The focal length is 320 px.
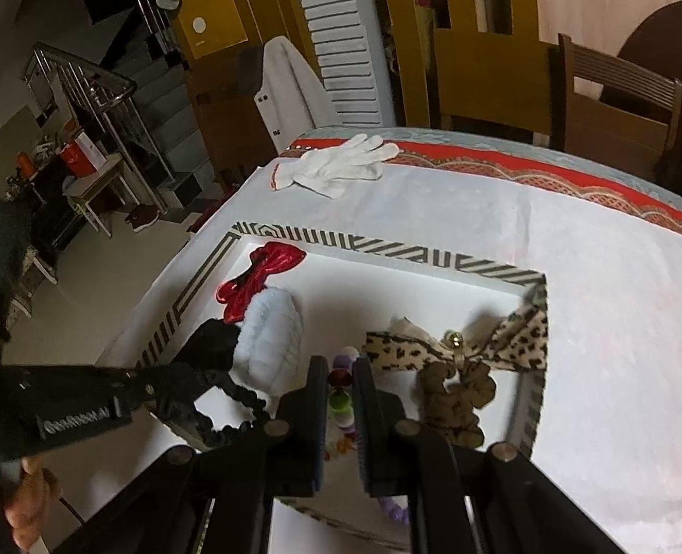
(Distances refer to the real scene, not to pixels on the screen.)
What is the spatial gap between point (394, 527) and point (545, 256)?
287 mm

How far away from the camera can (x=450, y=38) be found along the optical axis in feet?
2.074

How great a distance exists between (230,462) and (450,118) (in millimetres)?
975

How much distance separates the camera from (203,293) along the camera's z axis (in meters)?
0.323

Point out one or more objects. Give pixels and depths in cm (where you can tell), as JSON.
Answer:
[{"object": "multicoloured bead bracelet", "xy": [341, 397]}, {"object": "black scrunchie", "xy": [225, 407], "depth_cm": 24.6}]

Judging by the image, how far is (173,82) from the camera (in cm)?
237.4

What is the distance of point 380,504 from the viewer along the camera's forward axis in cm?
17.6

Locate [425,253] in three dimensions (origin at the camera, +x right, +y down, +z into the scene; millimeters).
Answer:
(75, -21, 271)

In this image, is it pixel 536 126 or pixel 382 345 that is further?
pixel 536 126

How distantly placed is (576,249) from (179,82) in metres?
3.455

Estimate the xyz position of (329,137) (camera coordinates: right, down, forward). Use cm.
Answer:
(-1.9, -25.0, 52.7)

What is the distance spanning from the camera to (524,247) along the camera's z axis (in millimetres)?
293

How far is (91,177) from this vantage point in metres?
1.828

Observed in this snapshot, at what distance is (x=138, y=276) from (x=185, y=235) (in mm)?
397

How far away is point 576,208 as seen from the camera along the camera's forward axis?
1.021 feet

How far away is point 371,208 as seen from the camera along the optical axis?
374 millimetres

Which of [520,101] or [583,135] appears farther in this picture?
[520,101]

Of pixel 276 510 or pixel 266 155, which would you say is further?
pixel 266 155
